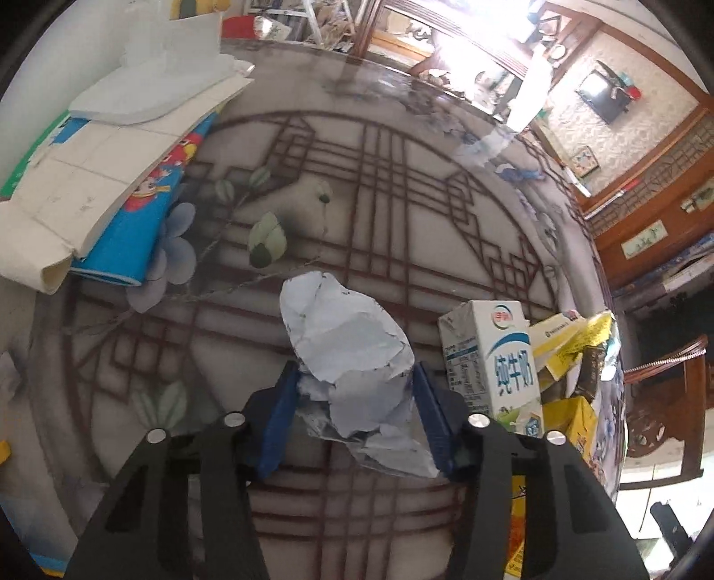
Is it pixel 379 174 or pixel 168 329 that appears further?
pixel 379 174

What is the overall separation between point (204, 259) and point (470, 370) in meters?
0.17

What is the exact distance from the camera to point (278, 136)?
0.20 meters

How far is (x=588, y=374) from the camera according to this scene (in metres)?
0.17

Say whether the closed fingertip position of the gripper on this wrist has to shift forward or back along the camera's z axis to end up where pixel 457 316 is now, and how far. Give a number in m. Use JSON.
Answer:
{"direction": "forward", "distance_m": 0.031}

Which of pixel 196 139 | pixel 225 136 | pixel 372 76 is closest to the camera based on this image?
pixel 196 139

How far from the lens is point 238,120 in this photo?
0.20 meters

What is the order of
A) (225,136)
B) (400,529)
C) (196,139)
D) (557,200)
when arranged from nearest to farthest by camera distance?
1. (400,529)
2. (196,139)
3. (225,136)
4. (557,200)

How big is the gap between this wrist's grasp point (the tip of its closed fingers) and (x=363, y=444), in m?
0.04

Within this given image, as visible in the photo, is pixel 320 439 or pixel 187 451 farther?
pixel 320 439

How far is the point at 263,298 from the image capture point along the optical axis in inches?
5.99

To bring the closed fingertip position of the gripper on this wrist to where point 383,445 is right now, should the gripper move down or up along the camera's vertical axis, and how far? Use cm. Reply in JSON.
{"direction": "down", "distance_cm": 2.5}

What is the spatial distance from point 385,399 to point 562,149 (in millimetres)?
3299

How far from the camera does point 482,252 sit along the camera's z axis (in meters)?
0.23

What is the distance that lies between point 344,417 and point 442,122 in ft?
1.24

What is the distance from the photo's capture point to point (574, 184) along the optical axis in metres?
1.67

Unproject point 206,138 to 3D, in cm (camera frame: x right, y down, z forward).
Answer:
(-13.0, -14.0, 18.0)

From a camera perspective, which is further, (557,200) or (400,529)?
(557,200)

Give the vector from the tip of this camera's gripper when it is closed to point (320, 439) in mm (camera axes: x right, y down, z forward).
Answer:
(-20, 40, 3)

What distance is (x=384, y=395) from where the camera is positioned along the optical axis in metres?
0.10

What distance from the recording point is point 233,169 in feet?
0.58

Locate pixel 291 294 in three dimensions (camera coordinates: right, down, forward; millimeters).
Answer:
(-27, -3, 109)

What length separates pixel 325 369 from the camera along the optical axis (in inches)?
3.94

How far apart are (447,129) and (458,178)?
111 mm

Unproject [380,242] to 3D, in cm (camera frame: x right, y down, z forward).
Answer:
(1.6, -4.1, 19.3)

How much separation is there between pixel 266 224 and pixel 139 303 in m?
0.10

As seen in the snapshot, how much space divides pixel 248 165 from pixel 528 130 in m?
3.27
